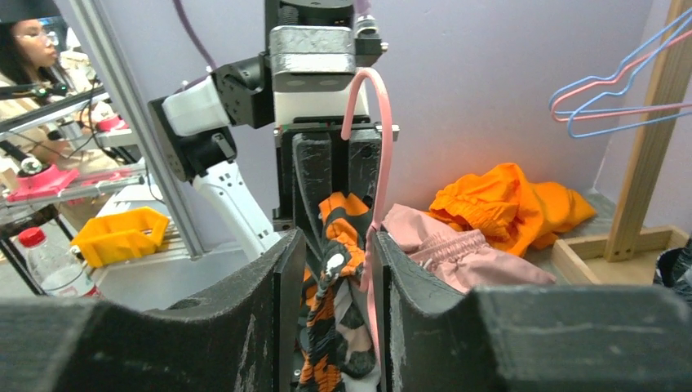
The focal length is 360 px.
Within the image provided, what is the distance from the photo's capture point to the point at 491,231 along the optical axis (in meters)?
0.694

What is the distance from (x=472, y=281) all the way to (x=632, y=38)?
0.627 m

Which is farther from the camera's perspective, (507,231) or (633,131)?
(633,131)

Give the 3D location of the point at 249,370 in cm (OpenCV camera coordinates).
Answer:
(-1.8, 3.1, 6.3)

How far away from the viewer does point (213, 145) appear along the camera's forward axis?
0.531 meters

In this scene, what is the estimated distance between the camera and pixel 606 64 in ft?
2.479

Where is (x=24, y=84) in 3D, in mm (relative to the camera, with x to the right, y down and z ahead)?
(-1110, -371, 1185)

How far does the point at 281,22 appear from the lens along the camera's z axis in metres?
0.240

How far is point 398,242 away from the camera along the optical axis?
0.723 m

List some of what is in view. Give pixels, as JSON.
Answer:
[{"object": "thin pink wire hanger", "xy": [385, 155]}]

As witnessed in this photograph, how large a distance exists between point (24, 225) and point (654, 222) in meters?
2.015

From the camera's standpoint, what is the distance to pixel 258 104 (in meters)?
0.311

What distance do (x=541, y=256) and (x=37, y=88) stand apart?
1.621 meters

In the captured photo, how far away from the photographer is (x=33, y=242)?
56.6cm

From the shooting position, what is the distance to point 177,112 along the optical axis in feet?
1.516

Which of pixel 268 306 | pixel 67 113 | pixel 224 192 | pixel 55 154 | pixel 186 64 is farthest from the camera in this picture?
pixel 55 154

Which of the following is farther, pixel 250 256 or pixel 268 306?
pixel 250 256

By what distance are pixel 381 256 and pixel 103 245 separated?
91.8 cm
